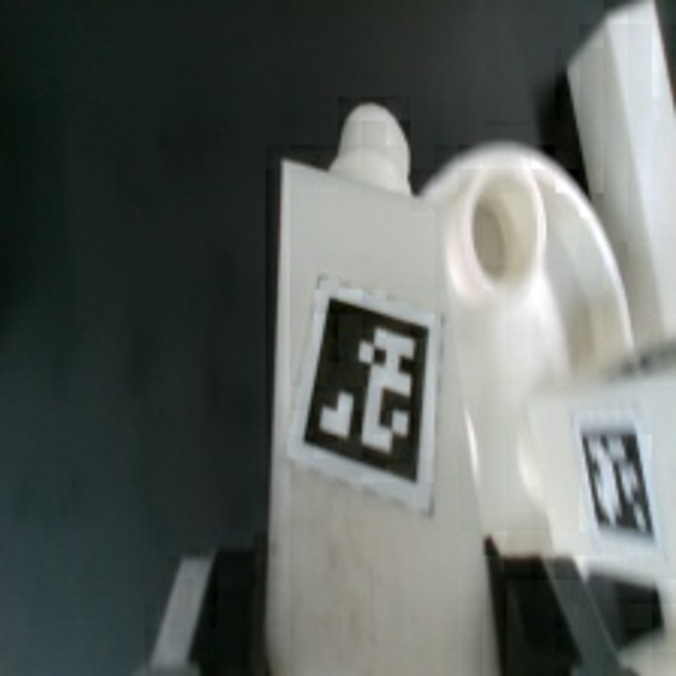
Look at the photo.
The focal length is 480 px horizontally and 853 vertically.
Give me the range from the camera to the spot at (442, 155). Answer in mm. 214 millimetres
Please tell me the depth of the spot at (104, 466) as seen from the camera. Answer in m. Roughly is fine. 0.19 metres
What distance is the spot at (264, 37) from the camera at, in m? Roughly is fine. 0.21 metres
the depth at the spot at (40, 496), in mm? 191 millimetres
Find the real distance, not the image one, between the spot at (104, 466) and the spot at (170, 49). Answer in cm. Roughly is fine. 10 centimetres
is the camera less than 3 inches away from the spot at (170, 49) nope
